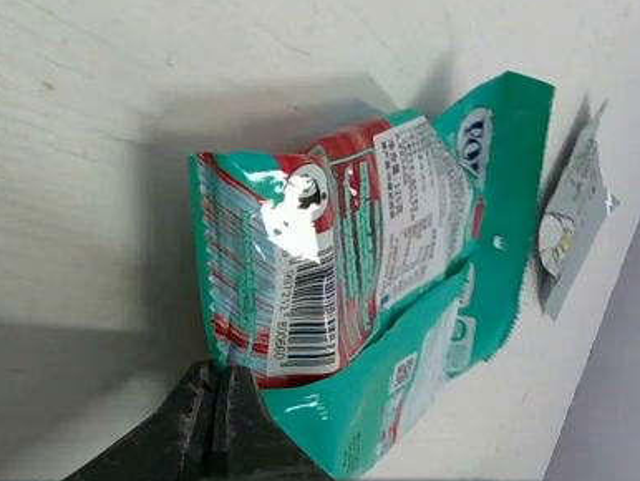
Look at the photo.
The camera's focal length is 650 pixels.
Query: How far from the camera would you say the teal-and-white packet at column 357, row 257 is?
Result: 162 mm
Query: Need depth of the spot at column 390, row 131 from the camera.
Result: 170 mm
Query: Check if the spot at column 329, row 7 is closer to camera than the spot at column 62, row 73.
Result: no
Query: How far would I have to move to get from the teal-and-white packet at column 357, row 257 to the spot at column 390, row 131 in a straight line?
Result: 34 mm
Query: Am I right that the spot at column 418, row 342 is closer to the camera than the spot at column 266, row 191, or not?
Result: no
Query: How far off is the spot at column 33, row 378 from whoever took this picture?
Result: 122 mm
